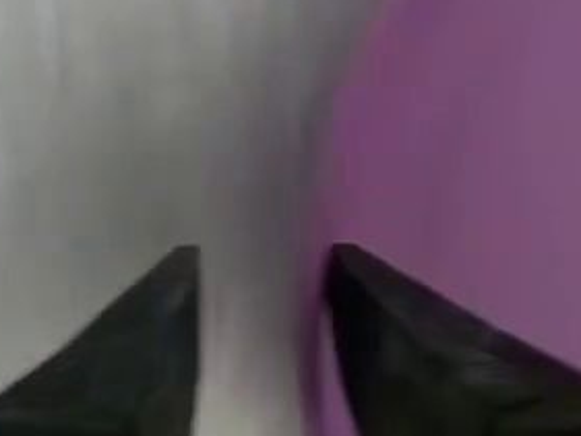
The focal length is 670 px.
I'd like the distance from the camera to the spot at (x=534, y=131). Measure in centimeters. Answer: 14.2cm
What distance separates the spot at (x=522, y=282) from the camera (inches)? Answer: 5.8in
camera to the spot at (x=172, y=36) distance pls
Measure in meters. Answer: 0.117m
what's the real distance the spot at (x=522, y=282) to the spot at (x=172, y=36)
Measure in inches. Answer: 3.5in
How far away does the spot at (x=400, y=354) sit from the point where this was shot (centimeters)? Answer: 7.8cm
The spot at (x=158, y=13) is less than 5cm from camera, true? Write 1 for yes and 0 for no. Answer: 0
